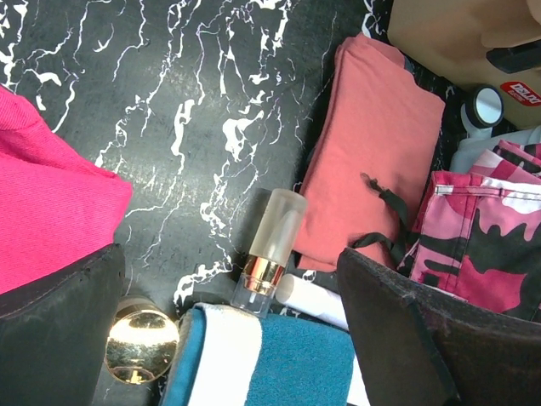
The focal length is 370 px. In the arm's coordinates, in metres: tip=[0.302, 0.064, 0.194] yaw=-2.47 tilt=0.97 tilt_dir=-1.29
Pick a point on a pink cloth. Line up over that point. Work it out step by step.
Pink cloth: at (2, 208)
Where the gripper would land: (127, 226)
Offset right in the image ≈ -0.087 m
Offset up in the image ≈ 0.016 m
Image right, in the arm's axes = (cos(yaw), sin(yaw)) = (cos(-2.47), sin(-2.47)) = (-0.783, -0.622)
Image up, in the arm's axes = (-sin(yaw), cos(yaw)) = (0.622, -0.783)
Move = offset right × image right + offset up × image up = -0.087 × (-0.783, -0.622) + 0.016 × (0.622, -0.783) = (0.078, 0.042) m
Goal = tip + move = (0.302, 0.064) + (0.078, 0.042) = (0.380, 0.106) m
Distance to move = √(0.078² + 0.042²) = 0.089 m
Lined up to begin with (within 0.02 m)? 0.089 ≥ 0.02, so no
